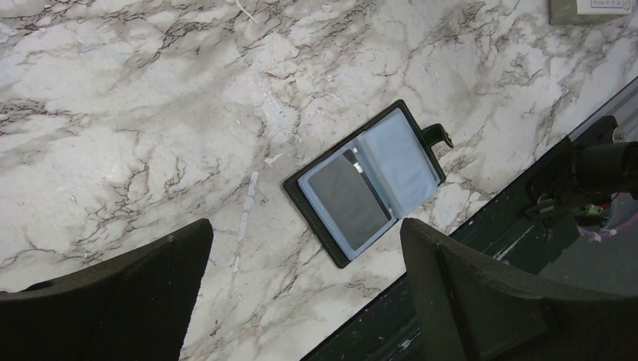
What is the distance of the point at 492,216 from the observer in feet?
1.289

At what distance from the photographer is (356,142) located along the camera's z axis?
31.8 cm

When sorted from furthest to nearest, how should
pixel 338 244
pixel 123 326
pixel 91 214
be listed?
1. pixel 338 244
2. pixel 91 214
3. pixel 123 326

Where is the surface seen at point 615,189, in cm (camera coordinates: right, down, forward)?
(35.7, 0.6, 39.2)

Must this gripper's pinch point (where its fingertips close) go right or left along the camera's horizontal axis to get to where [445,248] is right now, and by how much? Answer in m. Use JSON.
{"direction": "right", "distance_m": 0.046}

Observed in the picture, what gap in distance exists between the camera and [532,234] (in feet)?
1.356

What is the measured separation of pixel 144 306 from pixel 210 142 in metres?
0.204

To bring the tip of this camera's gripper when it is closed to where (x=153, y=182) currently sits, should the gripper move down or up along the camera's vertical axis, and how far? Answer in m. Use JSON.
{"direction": "up", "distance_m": 0.020}

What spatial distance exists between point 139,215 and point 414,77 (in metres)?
0.297

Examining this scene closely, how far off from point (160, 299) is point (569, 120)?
0.535 m

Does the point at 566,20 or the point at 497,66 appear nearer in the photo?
the point at 497,66

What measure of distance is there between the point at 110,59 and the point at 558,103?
517mm

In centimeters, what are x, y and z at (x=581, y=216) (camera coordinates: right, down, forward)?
(36.3, 4.4, 45.1)

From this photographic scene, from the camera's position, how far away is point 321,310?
1.035 feet

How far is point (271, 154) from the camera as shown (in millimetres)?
296

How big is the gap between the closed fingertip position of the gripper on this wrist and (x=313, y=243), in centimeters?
16.7

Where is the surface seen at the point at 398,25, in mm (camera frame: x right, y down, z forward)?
(81, -168, 344)

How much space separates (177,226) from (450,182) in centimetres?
28.6

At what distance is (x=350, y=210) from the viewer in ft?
1.036

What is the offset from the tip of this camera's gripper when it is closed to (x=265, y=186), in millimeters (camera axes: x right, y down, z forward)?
(-44, -16, 146)

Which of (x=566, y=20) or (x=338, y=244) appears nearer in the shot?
(x=338, y=244)

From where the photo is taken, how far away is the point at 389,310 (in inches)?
13.52

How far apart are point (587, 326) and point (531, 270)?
43.8 cm

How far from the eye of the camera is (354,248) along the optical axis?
0.319m

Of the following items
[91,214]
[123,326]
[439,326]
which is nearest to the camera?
[123,326]

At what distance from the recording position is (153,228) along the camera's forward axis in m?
0.262

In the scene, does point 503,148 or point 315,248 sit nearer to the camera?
point 315,248
